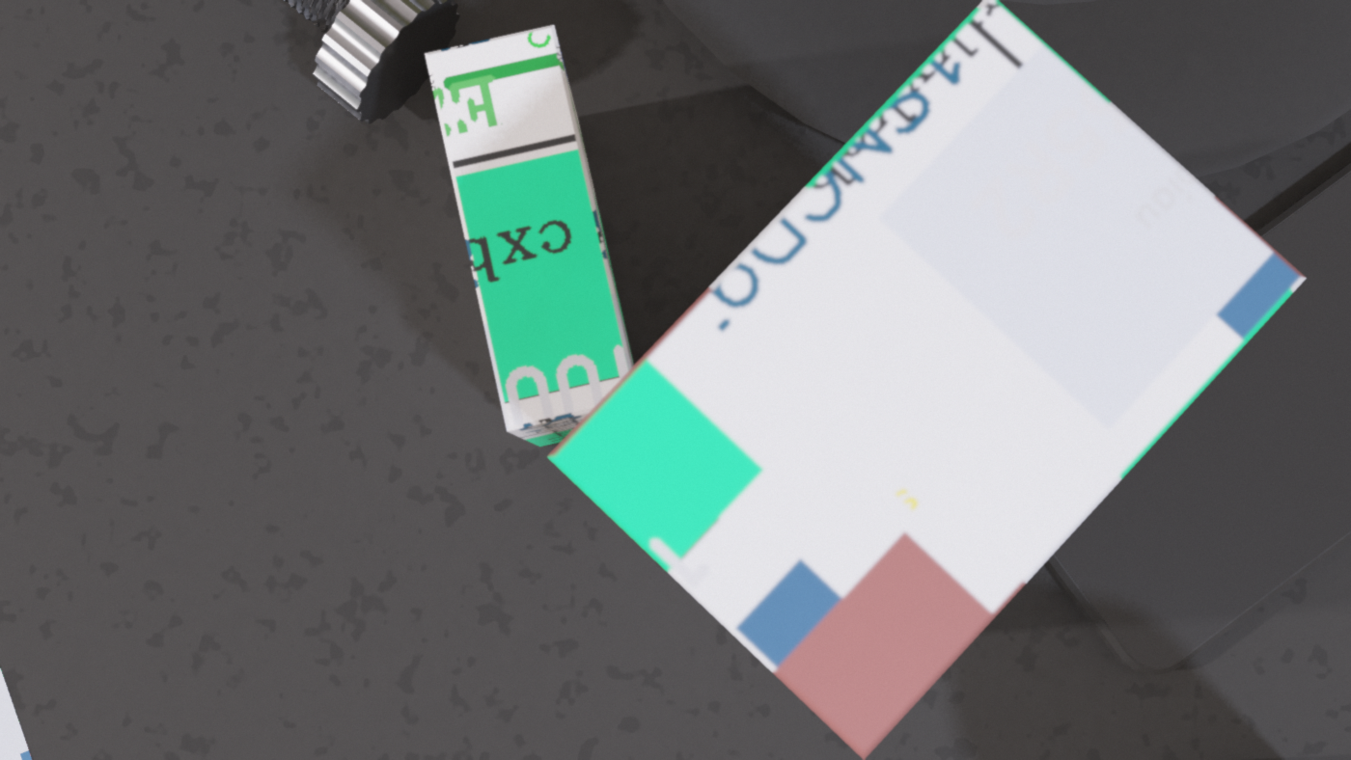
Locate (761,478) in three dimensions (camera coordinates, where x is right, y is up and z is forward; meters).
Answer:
(0.012, -0.014, 0.201)

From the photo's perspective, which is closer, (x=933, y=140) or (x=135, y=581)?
(x=933, y=140)

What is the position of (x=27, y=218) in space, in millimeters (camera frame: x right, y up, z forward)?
(-171, 43, 370)

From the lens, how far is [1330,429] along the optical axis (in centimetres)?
35.5

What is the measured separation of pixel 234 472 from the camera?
1.192 ft

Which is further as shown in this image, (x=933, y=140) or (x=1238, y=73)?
(x=1238, y=73)

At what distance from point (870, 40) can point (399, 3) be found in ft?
0.39

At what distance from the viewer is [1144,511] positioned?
13.92 inches

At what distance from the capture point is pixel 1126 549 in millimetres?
353

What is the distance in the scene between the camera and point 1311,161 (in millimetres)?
370

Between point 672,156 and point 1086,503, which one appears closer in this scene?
point 1086,503

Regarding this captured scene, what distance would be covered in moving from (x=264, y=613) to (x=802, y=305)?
0.696ft

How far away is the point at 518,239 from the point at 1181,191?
0.463ft

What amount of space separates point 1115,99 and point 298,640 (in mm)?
251

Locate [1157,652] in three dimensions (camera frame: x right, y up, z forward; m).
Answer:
(0.121, -0.068, 0.350)

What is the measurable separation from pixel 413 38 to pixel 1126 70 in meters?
0.18

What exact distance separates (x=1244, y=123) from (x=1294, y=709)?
5.89 inches

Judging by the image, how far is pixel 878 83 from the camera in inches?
14.08

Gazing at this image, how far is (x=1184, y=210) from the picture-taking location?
20.4cm

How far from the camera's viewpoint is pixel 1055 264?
0.20 meters

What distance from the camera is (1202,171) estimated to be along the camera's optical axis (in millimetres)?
351
